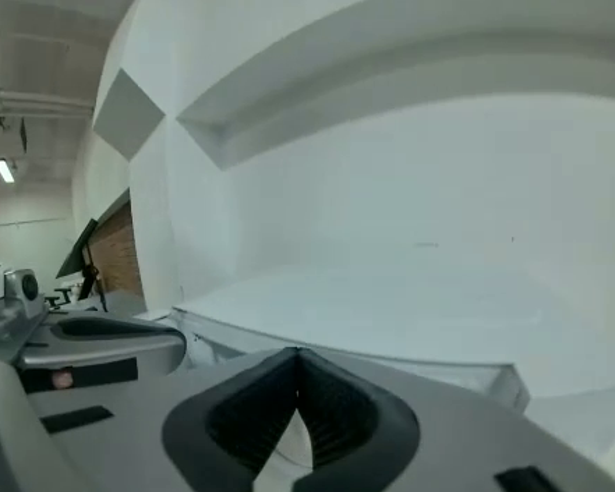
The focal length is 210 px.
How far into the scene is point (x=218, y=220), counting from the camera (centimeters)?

64 centimeters.

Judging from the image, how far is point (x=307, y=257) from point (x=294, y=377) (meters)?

0.44 meters.

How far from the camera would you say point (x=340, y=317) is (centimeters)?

20 centimeters.

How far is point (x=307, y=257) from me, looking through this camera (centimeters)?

54 centimeters.

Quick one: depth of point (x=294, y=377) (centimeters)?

10 centimeters.

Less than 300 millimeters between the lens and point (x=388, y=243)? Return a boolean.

False

